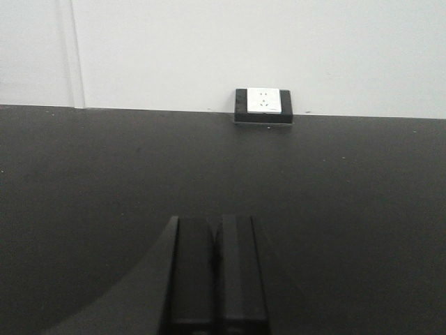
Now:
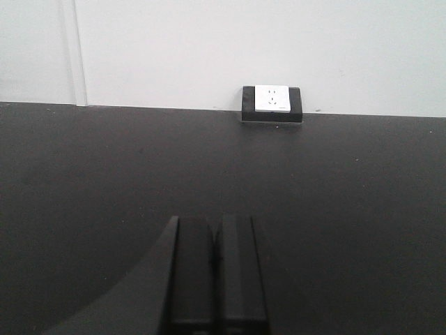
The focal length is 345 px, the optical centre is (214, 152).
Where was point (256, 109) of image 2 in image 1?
[249, 110]
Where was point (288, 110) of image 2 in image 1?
[279, 112]
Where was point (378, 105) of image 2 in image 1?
[364, 106]
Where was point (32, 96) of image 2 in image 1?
[30, 99]
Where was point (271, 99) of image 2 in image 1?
[263, 101]
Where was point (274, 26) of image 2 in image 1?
[265, 32]
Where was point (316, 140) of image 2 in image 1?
[305, 140]
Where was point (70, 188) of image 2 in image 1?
[73, 185]
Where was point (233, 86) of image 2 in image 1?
[226, 89]
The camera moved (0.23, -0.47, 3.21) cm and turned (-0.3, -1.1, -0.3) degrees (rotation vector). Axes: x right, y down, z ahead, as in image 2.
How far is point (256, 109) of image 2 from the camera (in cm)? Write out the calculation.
Same point in image 1: (249, 110)
Lens distortion: small
Corrected for the turn = (249, 110) rotated by (0.3, 1.1, 0.3) degrees = (256, 108)
Disparity in y = 108 − 109 = -1 px, too small to triangulate
Depth by eye ≈ 82.5 cm
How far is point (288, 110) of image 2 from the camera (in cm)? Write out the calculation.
Same point in image 1: (279, 112)
Lens distortion: small
Corrected for the turn = (279, 112) rotated by (0.3, 1.1, 0.3) degrees = (286, 110)
Disparity in x = 286 − 288 = -2 px, too small to triangulate
Depth by eye ≈ 82.2 cm
